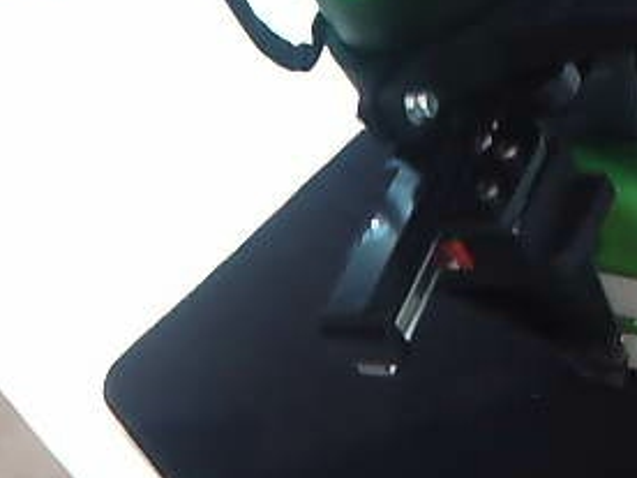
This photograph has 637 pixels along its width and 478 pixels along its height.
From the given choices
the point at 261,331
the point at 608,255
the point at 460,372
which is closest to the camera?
the point at 608,255

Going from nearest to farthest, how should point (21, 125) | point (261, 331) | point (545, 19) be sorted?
point (545, 19)
point (261, 331)
point (21, 125)

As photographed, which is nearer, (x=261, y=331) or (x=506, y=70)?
(x=506, y=70)

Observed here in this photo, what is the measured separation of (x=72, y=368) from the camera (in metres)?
0.446

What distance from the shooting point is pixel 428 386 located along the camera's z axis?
0.349 metres

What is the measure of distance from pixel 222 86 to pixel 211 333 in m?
0.161

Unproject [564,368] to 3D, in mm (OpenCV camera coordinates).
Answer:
(77, 41, 328)

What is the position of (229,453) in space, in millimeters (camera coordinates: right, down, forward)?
(-31, 76, 371)

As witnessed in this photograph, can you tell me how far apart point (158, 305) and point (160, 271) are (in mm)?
20

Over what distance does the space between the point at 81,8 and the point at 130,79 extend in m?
0.112

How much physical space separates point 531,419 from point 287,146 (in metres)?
0.196

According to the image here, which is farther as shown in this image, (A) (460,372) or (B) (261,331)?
(B) (261,331)

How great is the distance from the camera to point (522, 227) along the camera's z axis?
0.679 feet

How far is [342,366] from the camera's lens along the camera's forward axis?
0.372 metres

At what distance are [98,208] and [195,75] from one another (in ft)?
0.296

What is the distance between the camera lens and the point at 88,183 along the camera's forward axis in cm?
52.9

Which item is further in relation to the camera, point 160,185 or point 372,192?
point 160,185

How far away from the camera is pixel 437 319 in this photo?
364mm

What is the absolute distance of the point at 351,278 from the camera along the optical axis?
0.208 metres

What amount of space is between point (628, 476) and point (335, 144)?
8.26 inches

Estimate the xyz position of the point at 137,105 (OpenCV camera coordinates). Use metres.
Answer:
(-0.096, -0.071, 0.556)

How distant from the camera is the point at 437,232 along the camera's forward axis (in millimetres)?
215

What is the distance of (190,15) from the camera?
0.589m
